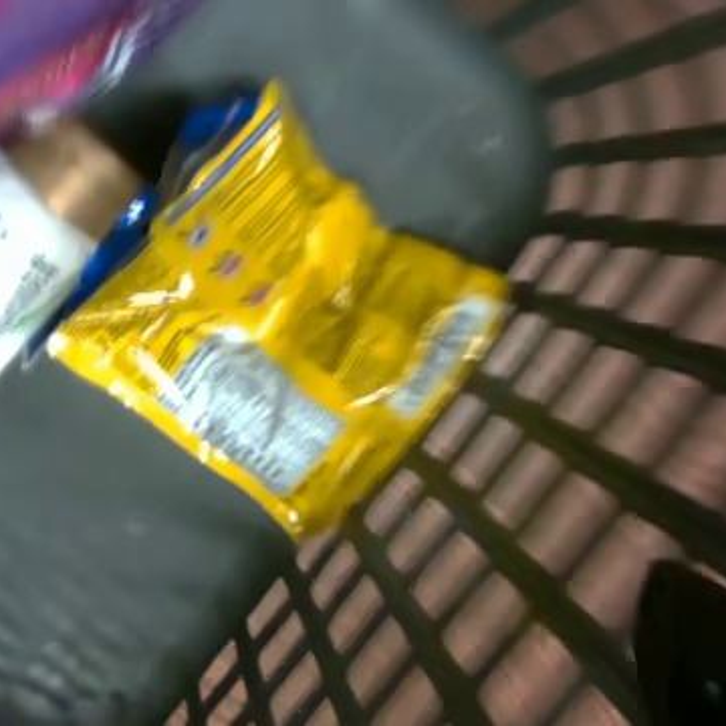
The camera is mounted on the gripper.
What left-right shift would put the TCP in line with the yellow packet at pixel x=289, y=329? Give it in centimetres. Just about 0.2 centimeters to the right.
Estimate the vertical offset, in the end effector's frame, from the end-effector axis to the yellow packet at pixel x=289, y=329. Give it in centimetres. Move the gripper 3.4 centimeters down.
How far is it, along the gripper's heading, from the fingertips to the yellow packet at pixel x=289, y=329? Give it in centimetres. The yellow packet at pixel x=289, y=329 is 17.9 centimeters ahead.
